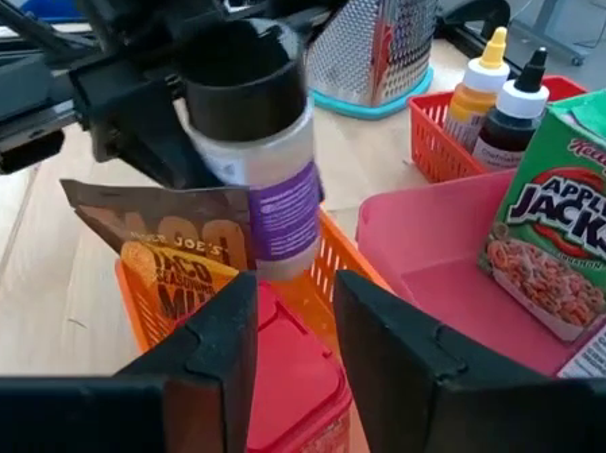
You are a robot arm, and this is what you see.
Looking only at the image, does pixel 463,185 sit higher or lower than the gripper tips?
Pixel 463,185 is higher in the image.
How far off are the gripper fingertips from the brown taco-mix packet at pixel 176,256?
My estimate: 87 mm.
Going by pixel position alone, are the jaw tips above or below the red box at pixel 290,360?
In the picture, the jaw tips are above the red box at pixel 290,360.
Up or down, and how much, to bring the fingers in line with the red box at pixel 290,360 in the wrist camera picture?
Shift 50 mm down to line up.
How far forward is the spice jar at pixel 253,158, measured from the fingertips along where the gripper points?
59 mm more.
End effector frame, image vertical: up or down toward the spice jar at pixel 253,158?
Camera frame says up.
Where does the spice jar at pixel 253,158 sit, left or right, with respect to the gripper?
Going by the photo, left.
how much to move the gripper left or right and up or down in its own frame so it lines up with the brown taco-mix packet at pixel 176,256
The gripper should go 43 mm left and 27 mm down.
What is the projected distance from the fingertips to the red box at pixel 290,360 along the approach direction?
Something like 33 mm.
